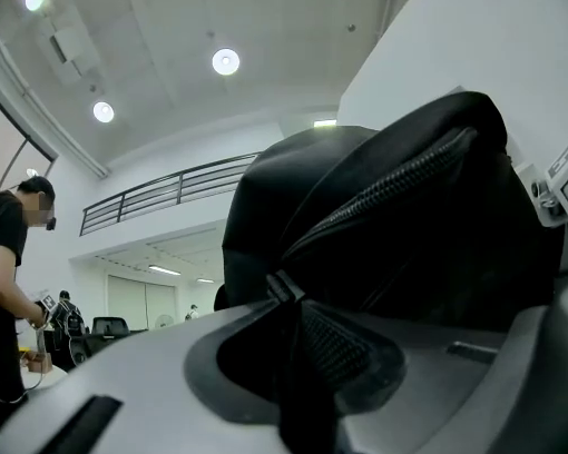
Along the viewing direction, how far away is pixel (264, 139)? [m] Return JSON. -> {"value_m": 3.213}
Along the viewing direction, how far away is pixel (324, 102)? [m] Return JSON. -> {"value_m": 3.561}
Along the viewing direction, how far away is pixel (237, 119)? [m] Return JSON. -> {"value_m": 3.294}
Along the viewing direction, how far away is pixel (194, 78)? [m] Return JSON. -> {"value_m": 2.608}
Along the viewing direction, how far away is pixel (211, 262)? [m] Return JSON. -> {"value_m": 4.216}
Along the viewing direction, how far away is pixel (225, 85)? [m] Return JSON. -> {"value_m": 2.955}
